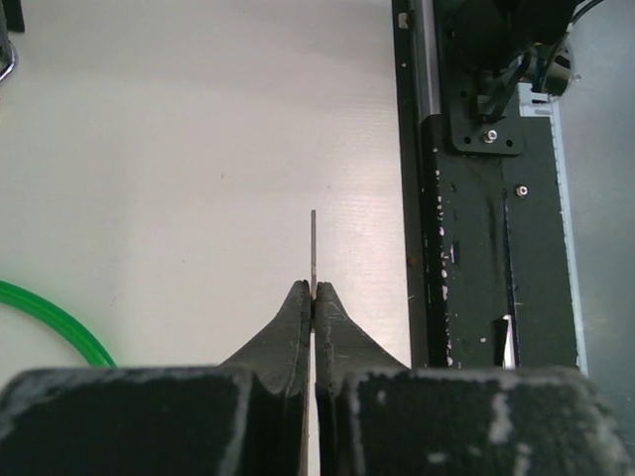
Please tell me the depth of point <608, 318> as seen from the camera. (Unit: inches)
About 14.3 in
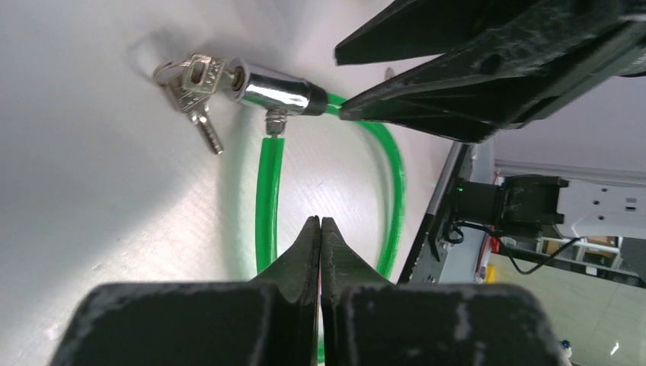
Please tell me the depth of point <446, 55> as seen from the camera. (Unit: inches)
About 5.4 in
